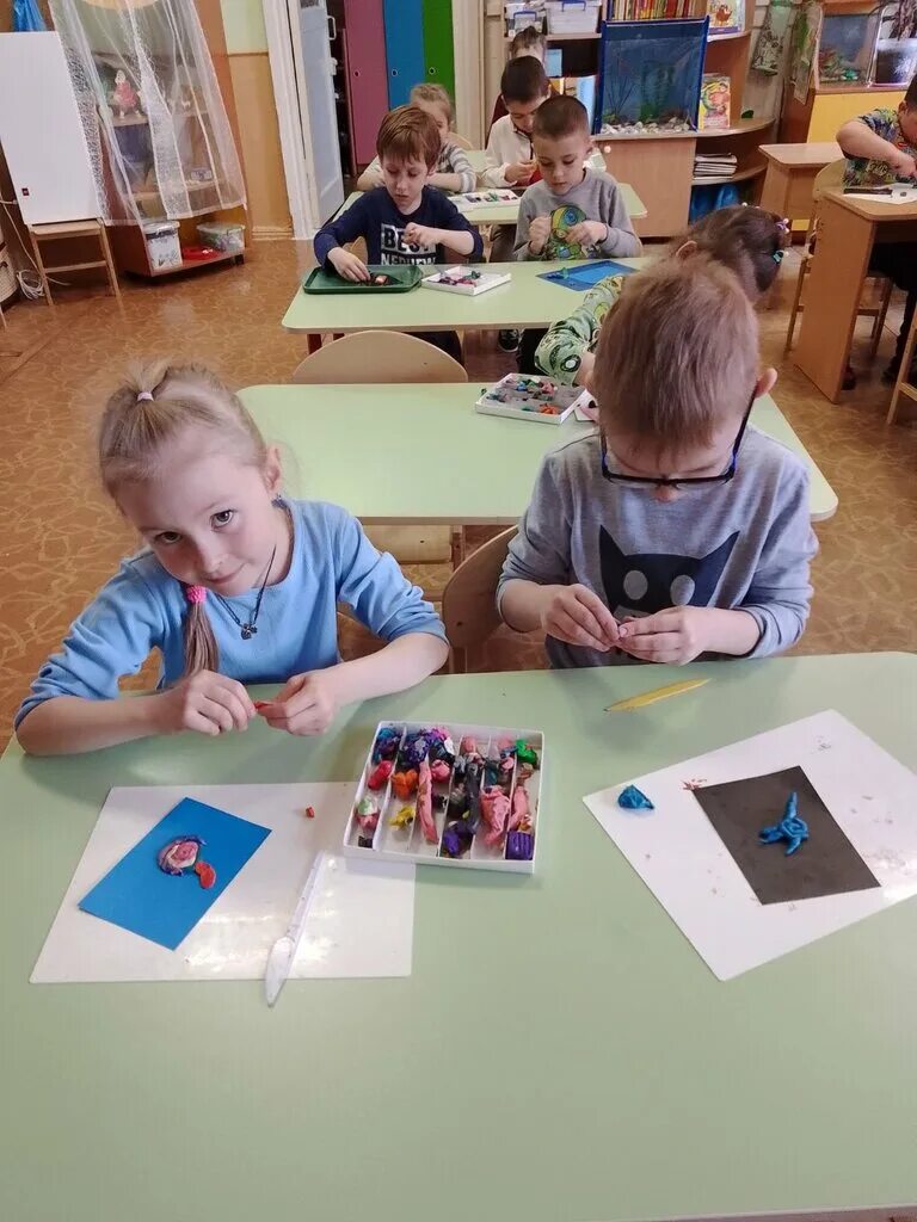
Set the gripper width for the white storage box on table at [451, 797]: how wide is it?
0.174m.
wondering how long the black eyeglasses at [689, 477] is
0.140m.
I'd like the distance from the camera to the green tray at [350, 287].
2.639m.
